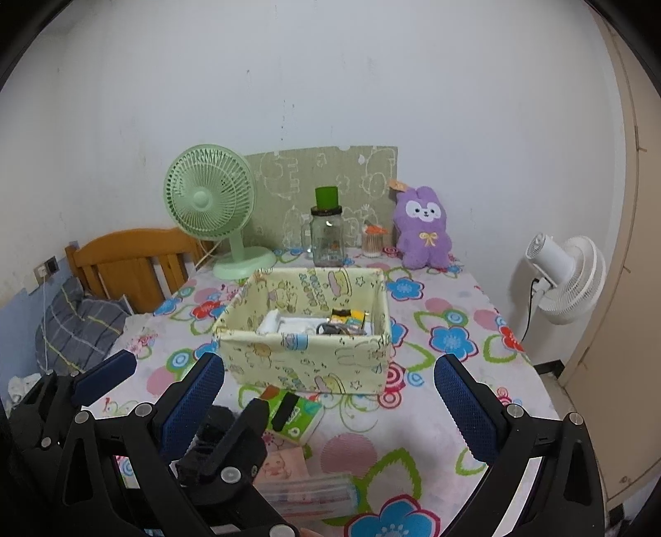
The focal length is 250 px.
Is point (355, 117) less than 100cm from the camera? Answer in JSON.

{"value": true}

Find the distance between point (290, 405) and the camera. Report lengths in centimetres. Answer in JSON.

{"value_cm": 25.7}

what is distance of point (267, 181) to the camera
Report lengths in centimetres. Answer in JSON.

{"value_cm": 65.4}

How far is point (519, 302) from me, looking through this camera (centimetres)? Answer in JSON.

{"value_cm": 76.3}

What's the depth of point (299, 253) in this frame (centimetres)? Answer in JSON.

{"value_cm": 70.0}

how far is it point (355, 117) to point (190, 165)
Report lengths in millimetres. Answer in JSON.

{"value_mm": 416}

